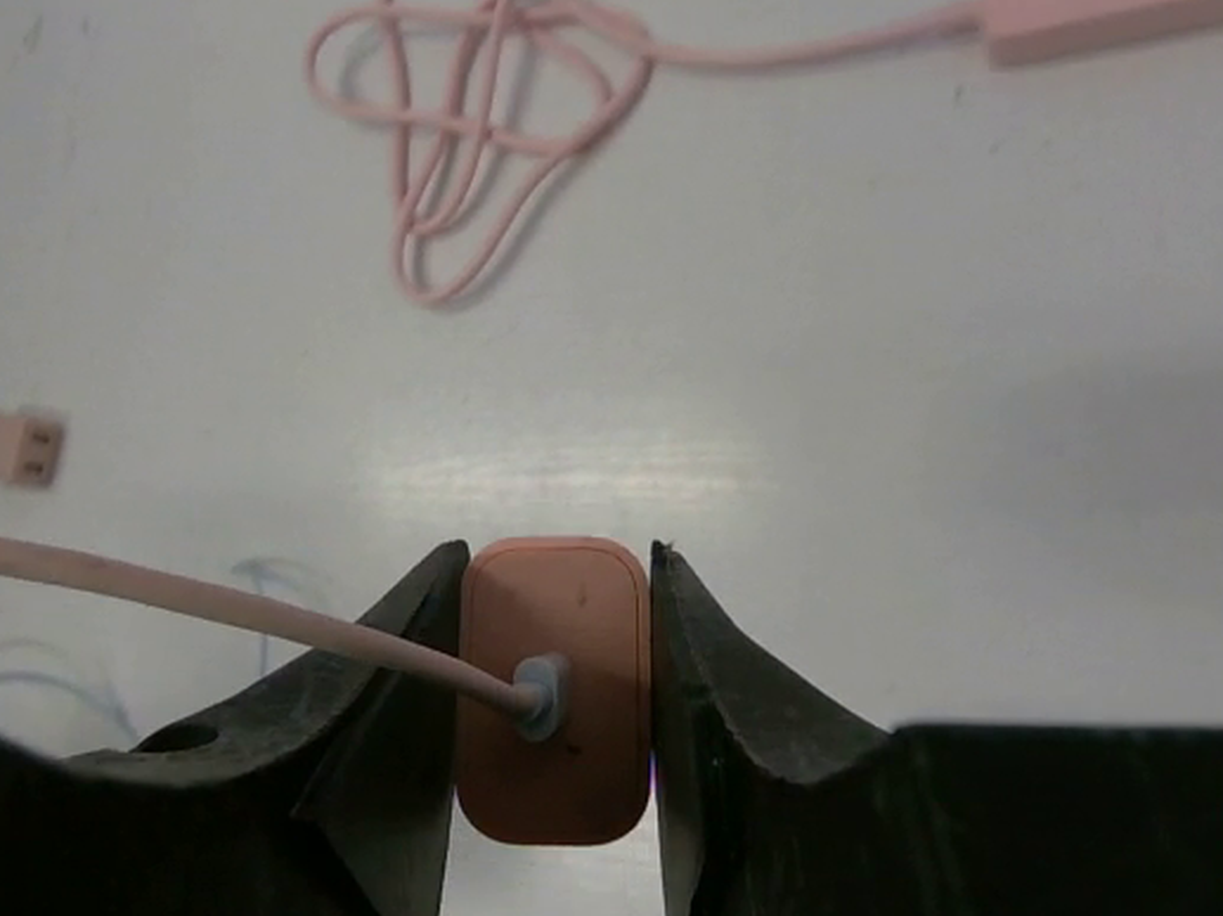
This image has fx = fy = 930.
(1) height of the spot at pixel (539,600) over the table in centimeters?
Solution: ~28.1 centimetres
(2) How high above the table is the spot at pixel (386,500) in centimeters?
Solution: ~0.0 centimetres
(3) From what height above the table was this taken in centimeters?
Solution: ~40.1 centimetres
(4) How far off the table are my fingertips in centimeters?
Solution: ~26.2 centimetres
